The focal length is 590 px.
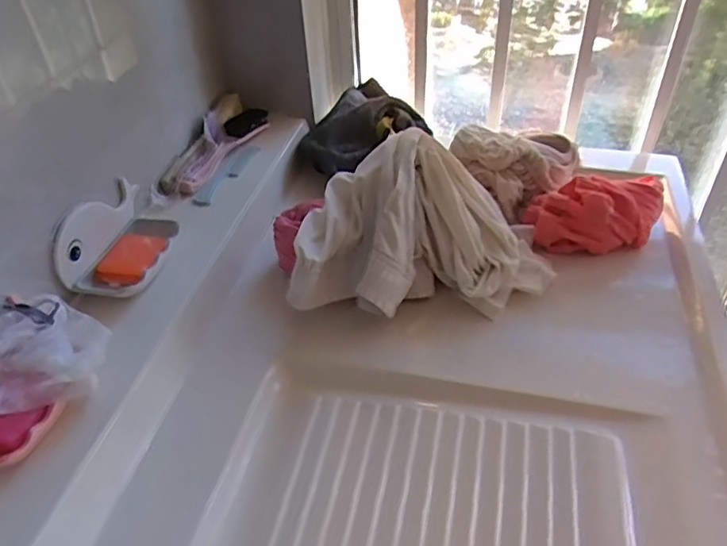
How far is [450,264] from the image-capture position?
0.66 m

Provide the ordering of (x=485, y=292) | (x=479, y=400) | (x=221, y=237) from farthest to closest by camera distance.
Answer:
(x=221, y=237), (x=485, y=292), (x=479, y=400)

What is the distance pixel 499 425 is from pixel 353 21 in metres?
0.70

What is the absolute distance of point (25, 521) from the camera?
0.46m

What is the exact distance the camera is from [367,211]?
63.4 centimetres

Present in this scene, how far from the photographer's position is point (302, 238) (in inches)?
23.98

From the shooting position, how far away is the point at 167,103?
79.3 cm

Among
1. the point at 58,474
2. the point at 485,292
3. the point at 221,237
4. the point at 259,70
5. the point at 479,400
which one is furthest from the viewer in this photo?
the point at 259,70

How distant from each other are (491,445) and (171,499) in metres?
0.30

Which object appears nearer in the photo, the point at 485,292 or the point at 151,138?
the point at 485,292

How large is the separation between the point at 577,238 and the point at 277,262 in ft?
1.19

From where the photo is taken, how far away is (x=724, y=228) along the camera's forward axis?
1.05m

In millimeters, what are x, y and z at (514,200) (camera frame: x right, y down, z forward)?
(192, -92, 743)

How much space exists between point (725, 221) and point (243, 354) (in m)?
0.90

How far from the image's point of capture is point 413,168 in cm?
61.7

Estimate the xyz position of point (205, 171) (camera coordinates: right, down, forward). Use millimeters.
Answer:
(-217, -139, 803)

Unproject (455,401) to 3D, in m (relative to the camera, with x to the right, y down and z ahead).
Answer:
(0.092, 0.128, 0.583)

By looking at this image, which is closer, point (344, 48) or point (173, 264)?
point (173, 264)

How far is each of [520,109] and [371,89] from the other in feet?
0.92

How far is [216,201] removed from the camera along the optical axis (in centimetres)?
76.8

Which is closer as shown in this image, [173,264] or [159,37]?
[173,264]

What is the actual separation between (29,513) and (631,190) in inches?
27.17

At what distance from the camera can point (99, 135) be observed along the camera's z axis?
2.270 ft
